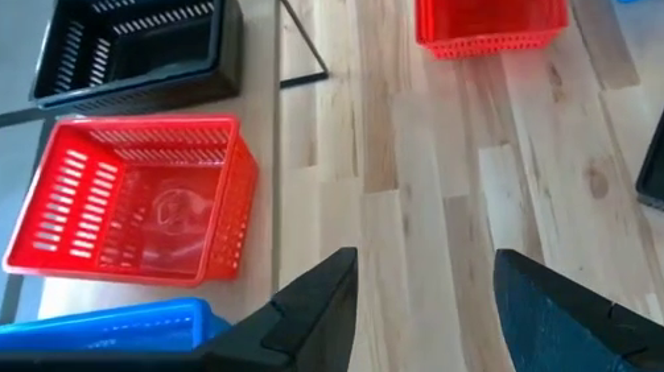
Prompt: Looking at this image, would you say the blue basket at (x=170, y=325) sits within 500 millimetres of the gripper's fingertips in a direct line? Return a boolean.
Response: True

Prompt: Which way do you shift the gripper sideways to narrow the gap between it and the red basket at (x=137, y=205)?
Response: Left

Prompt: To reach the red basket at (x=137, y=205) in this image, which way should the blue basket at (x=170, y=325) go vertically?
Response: Up

